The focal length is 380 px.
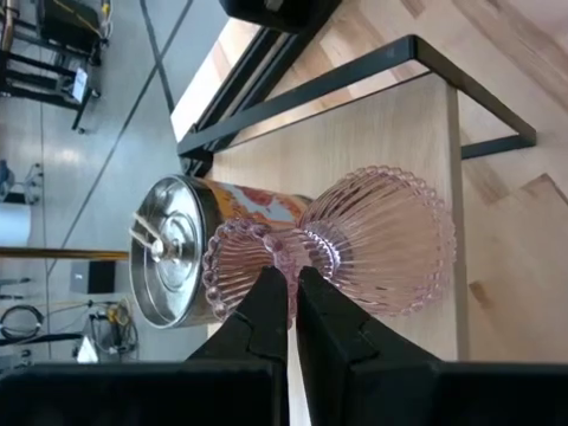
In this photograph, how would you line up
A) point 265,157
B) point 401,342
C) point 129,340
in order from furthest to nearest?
point 129,340, point 265,157, point 401,342

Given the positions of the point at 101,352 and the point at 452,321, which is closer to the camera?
the point at 452,321

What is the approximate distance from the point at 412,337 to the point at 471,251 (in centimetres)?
15.9

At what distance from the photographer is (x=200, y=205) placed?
0.173 meters

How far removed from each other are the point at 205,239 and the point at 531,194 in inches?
10.45

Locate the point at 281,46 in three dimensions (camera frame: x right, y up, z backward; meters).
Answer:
(-0.005, 0.215, -0.494)

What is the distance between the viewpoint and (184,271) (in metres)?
0.173

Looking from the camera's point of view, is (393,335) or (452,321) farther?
(452,321)

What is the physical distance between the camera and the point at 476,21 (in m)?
0.357

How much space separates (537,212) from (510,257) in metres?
0.039

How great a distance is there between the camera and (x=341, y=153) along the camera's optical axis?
0.769ft

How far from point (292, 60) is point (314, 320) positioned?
0.478 m

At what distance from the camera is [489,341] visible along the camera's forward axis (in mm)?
312

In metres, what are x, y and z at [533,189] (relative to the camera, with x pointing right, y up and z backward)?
(0.190, 0.018, -0.306)

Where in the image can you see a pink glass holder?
[347,255]

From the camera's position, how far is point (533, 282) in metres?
0.296

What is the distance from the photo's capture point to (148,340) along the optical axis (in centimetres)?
249.0

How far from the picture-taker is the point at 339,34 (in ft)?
1.515
